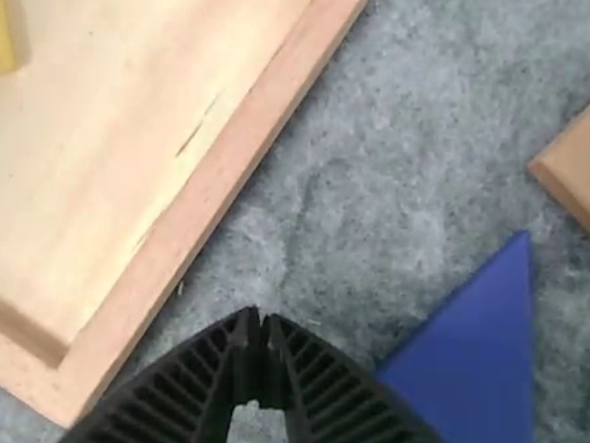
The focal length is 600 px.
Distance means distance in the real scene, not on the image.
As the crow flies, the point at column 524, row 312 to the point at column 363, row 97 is 63 millimetres.
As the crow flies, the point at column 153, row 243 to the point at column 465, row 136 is 79 millimetres.
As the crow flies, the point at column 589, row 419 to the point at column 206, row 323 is 92 millimetres.
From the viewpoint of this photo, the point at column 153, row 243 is 139 millimetres away.
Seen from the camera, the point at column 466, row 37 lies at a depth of 149 millimetres.
